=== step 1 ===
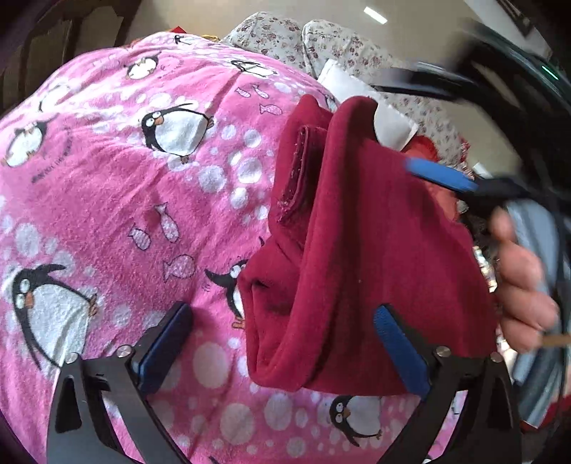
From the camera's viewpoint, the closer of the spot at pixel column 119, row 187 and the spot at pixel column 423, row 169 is the spot at pixel column 119, row 187.
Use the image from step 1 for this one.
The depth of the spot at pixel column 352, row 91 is 566 millimeters.
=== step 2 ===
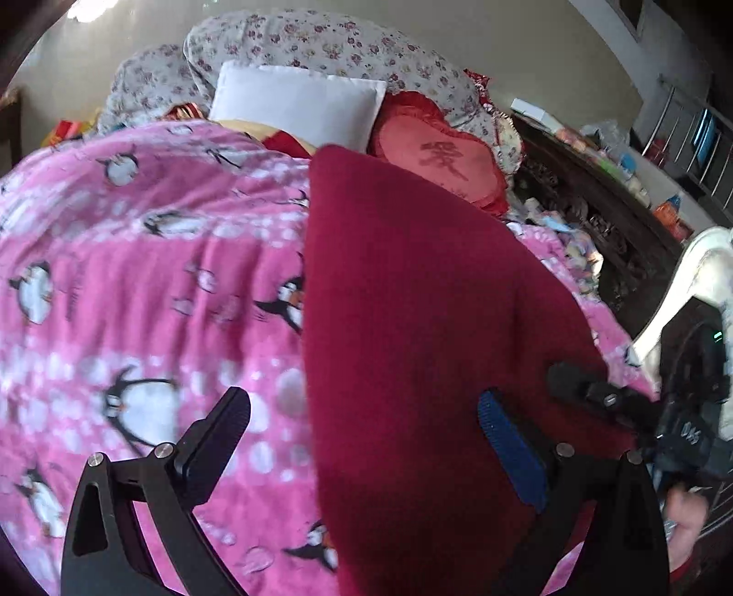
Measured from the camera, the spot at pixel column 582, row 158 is 692 millimeters away.
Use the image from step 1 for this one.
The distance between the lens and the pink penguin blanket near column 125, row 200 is 92 millimeters.
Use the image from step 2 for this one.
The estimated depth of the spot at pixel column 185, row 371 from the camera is 119 millimeters.
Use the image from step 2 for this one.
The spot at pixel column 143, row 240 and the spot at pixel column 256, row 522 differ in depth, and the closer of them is the spot at pixel column 256, row 522.
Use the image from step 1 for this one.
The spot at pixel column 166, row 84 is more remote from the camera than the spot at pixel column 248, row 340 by 22 millimeters.
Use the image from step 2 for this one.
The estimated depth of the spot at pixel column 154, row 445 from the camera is 101 millimeters.
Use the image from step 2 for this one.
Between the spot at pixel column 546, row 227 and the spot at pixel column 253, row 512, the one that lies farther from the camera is the spot at pixel column 546, row 227.
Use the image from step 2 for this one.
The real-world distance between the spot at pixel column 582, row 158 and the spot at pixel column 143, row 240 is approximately 1200 millimeters.
